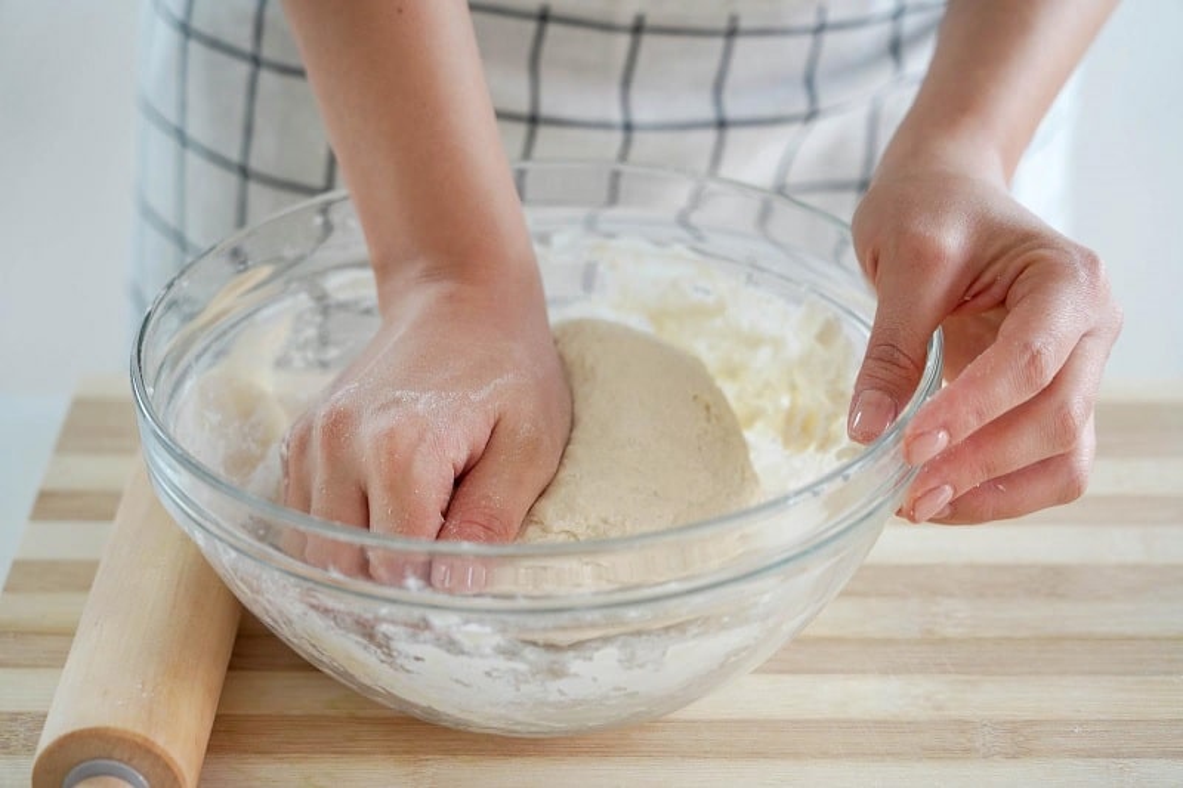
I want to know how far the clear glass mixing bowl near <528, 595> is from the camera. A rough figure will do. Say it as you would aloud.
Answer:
five hundred eighty-one millimetres
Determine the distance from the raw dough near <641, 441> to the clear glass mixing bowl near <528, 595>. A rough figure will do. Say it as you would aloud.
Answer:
one hundred sixteen millimetres
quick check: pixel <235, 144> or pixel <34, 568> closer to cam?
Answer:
pixel <34, 568>
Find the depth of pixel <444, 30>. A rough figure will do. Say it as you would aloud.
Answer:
six hundred seventy-nine millimetres
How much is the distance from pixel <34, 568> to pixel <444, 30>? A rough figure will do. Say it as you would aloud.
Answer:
two hundred fifty-one millimetres
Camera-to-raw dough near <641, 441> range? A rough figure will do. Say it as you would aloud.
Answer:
six hundred eighty-three millimetres
